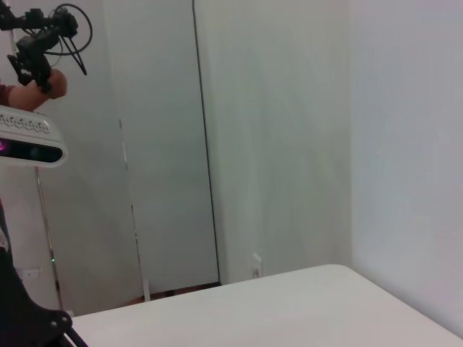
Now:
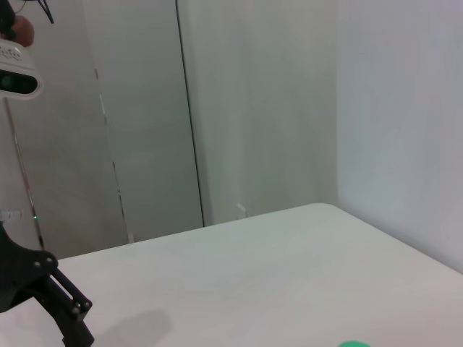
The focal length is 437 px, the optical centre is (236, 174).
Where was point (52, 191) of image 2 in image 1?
[71, 236]
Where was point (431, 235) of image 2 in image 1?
[444, 304]
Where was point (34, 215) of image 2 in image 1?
[52, 258]
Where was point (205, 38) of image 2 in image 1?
[225, 92]
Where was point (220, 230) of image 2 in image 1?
[233, 289]
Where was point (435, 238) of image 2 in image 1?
[448, 307]
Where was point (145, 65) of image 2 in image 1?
[166, 116]
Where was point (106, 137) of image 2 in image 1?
[126, 184]
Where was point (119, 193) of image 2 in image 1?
[136, 239]
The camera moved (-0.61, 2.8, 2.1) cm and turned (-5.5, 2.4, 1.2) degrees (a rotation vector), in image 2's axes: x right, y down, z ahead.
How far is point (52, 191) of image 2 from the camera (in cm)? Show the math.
In image 1: (71, 236)
Lens distortion: small
Without the rotation = (71, 236) rotated by (5.5, -2.4, -1.2) degrees = (52, 198)
Shift in y = 198 − 191 = 7 px, too small to triangulate
Depth ≈ 193.0 cm
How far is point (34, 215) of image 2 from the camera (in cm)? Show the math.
In image 1: (52, 258)
Lens distortion: small
Without the rotation = (52, 258) rotated by (5.5, -2.4, -1.2) degrees = (34, 220)
Shift in y = 220 − 215 = 5 px, too small to triangulate
Depth ≈ 193.1 cm
